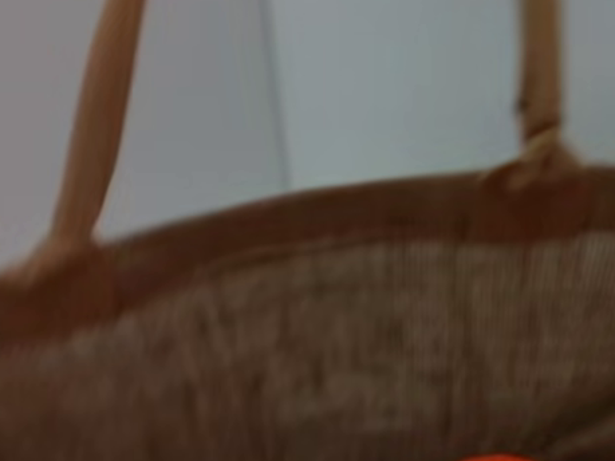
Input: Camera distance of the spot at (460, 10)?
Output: 24.0in
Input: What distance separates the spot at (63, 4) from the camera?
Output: 27.8in
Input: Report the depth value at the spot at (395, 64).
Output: 27.2in
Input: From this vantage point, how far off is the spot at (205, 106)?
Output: 32.1in
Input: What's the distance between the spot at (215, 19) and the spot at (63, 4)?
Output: 6.0in
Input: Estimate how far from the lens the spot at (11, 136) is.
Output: 27.8in
